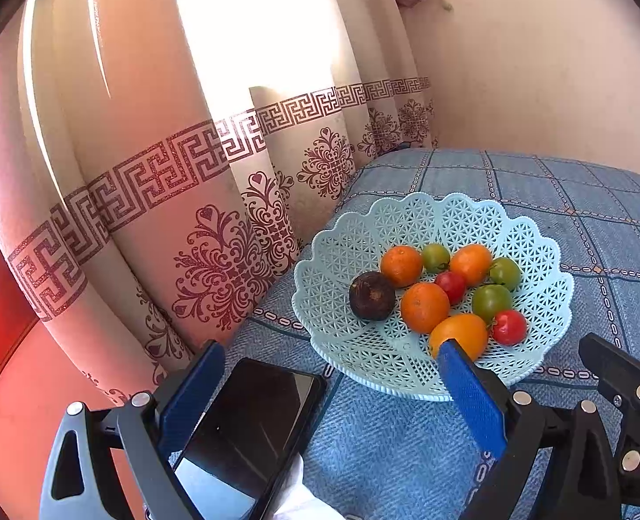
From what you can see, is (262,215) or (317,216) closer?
(262,215)

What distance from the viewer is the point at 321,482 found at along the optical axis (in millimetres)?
125

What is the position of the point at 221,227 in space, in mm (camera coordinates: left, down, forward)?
(89, -30, 232)

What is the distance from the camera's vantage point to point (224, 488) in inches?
4.83

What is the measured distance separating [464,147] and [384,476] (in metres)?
1.27

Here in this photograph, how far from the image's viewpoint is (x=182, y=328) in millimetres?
239

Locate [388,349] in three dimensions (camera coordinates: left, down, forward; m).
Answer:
(-0.052, 0.068, 0.194)

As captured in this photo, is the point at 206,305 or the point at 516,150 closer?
the point at 206,305

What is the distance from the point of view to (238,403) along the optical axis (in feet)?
0.59

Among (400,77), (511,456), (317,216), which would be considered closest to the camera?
(511,456)

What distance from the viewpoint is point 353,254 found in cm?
26.0

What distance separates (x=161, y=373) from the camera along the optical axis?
0.579ft

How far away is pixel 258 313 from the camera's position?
260 mm

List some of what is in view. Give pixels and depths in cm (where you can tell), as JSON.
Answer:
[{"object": "white crumpled tissue", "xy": [302, 515]}, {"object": "black flat phone", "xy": [249, 436], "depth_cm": 15.4}]

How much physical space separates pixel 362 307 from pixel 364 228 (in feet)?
0.30

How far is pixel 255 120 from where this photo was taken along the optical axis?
25.8 centimetres

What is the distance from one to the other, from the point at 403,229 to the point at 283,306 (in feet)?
0.48

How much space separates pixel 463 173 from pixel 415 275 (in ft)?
0.95
